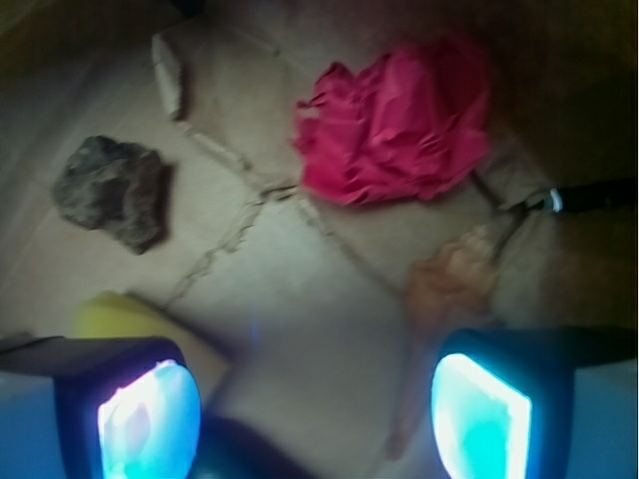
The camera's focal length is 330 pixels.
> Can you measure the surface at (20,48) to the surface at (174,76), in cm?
5.5 cm.
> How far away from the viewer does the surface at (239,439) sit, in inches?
4.5 in.
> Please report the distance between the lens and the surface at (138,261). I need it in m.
0.121 m.
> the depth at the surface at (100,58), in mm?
125 mm.
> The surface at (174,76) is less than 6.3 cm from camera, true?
No.
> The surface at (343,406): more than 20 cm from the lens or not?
No.
